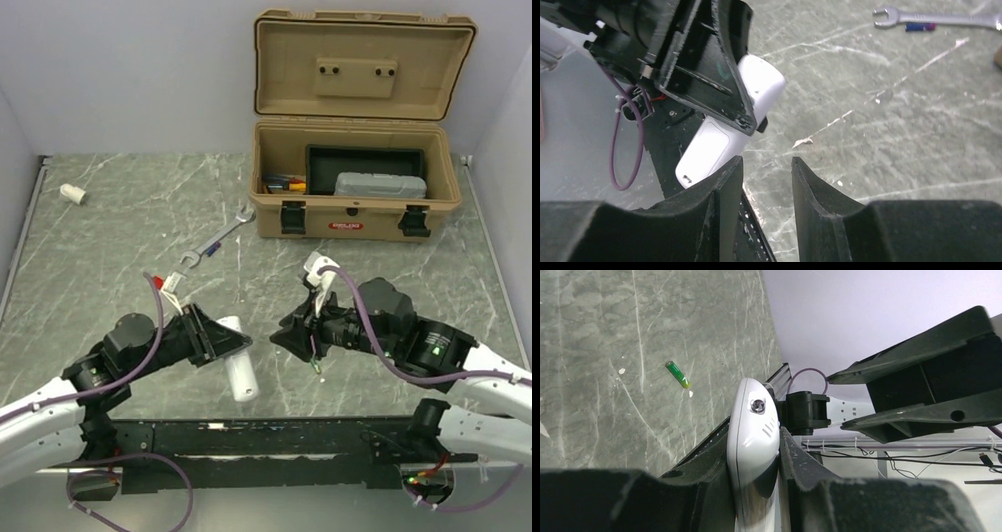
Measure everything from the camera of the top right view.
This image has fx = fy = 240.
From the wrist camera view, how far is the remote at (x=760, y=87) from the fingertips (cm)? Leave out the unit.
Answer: 7.0
